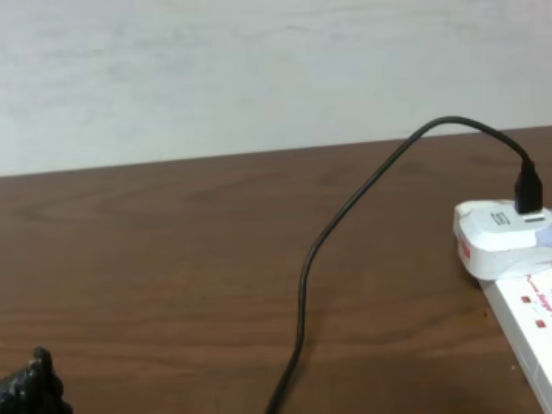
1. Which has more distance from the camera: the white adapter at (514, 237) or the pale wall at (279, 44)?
The pale wall
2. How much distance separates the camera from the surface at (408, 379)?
298mm
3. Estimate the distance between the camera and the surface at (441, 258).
394mm
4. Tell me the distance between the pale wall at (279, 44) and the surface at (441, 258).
311mm
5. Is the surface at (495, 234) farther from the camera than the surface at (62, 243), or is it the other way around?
The surface at (62, 243)
